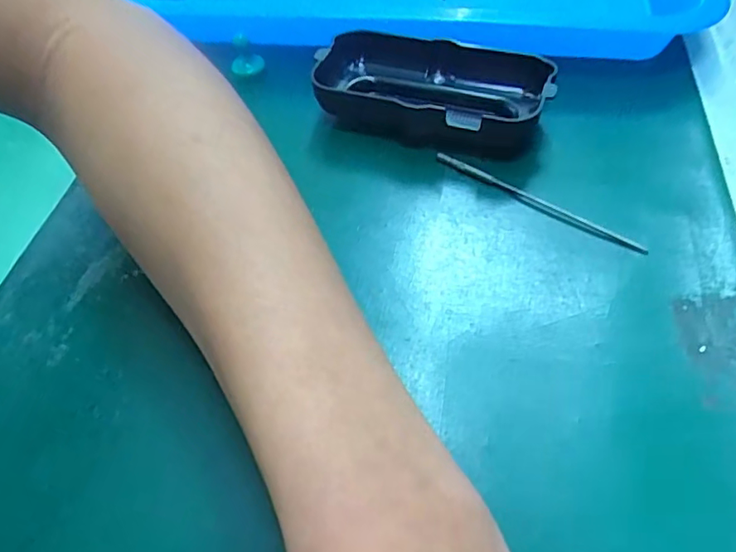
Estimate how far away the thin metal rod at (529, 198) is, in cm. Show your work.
Endpoints: (436, 156), (646, 254)
Physical span ≈ 9.9 cm
Span in the image = √((646 − 436)² + (254 − 156)²) = 232 px
Focal length ≈ 560 px
Depth = focal length × physical span ÷ span in the image = 560 × 9.9 ÷ 232 = 23.9 cm
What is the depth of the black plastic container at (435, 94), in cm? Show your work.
Endpoints: (312, 73), (542, 108)
Physical span ≈ 11.3 cm
Span in the image = √((542 − 312)² + (108 − 73)²) = 233 px
Depth = focal length × physical span ÷ span in the image = 560 × 11.3 ÷ 233 = 27.2 cm
